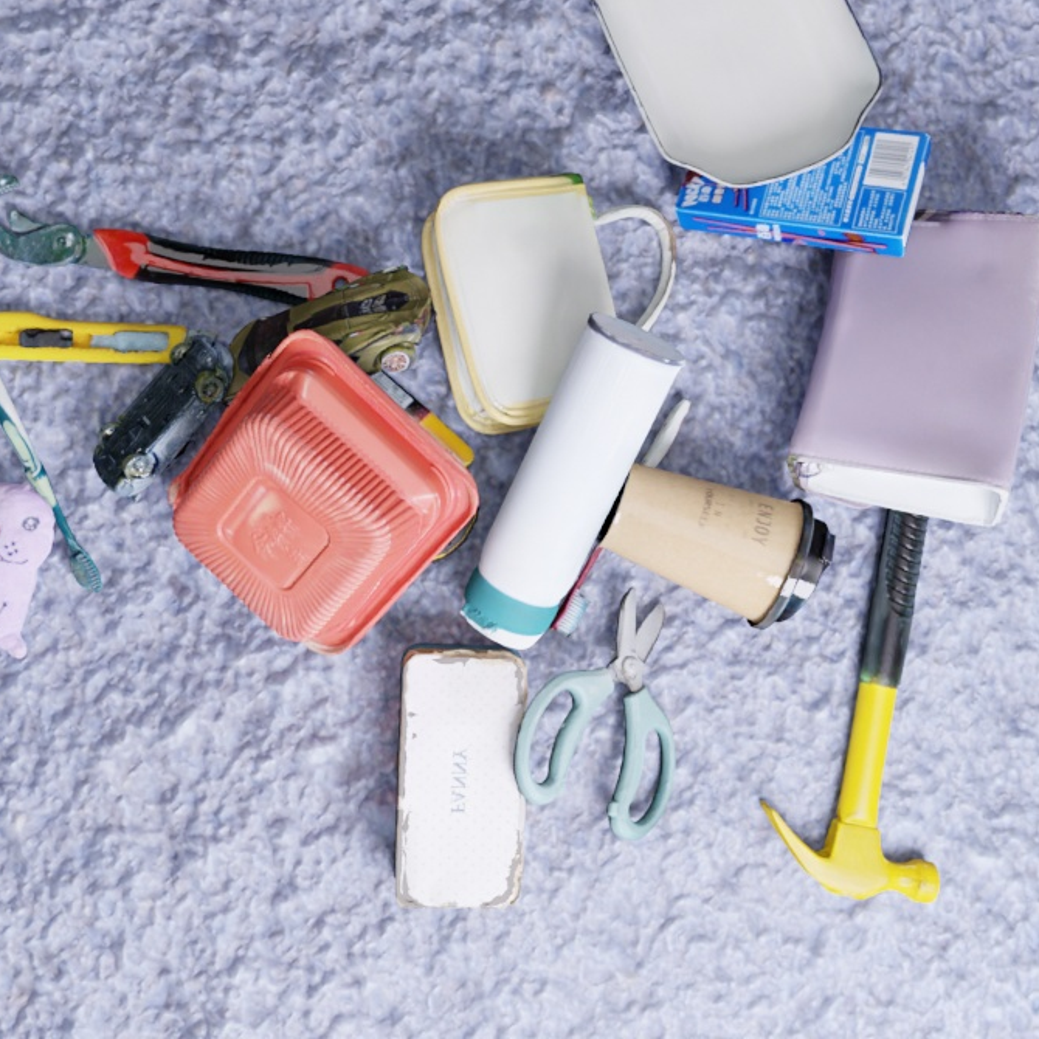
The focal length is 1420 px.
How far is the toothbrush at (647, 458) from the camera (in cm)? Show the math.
Edge pixels: (685, 396), (561, 633)
Physical size across the line of sight ≈ 18.6 cm
Size in pixels = √((685 − 561)² + (633 − 396)²) = 267 px
Distance = focal length × physical size ÷ size in pixels = 1420 × 18.6 ÷ 267 = 98.9 cm
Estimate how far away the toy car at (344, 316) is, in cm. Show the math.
Edge pixels: (230, 342), (431, 313)
Physical size across the line of sight ≈ 13.4 cm
Size in pixels = √((431 − 230)² + (342 − 313)²) = 203 px
Distance = focal length × physical size ÷ size in pixels = 1420 × 13.4 ÷ 203 = 93.7 cm
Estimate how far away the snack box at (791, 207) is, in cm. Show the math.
Edge pixels: (685, 180), (915, 209)
Physical size across the line of sight ≈ 15.8 cm
Size in pixels = √((915 − 685)² + (209 − 180)²) = 232 px
Distance = focal length × physical size ÷ size in pixels = 1420 × 15.8 ÷ 232 = 96.7 cm
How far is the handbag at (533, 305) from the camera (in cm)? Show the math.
Edge pixels: (523, 178), (523, 430)
Physical size across the line of sight ≈ 17.3 cm
Size in pixels = 430 − 178 = 252 px
Distance = focal length × physical size ÷ size in pixels = 1420 × 17.3 ÷ 252 = 97.5 cm
